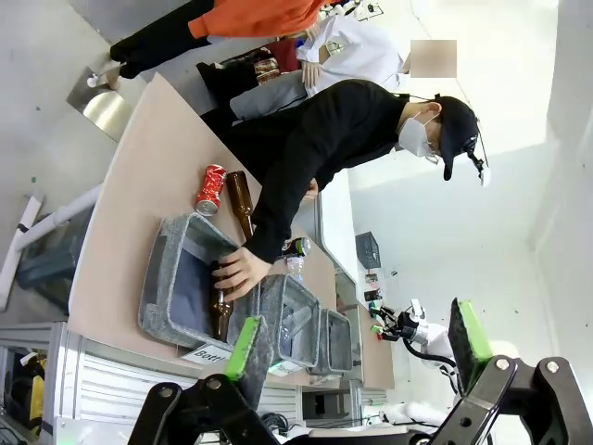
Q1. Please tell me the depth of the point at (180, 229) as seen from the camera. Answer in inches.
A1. 21.3 inches

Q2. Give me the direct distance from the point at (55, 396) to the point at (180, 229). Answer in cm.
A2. 38.2 centimetres

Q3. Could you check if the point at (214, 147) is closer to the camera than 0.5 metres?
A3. no

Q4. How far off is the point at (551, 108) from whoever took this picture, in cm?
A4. 244.5 centimetres

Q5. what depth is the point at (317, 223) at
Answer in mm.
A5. 1570 millimetres

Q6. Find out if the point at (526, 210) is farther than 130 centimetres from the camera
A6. yes

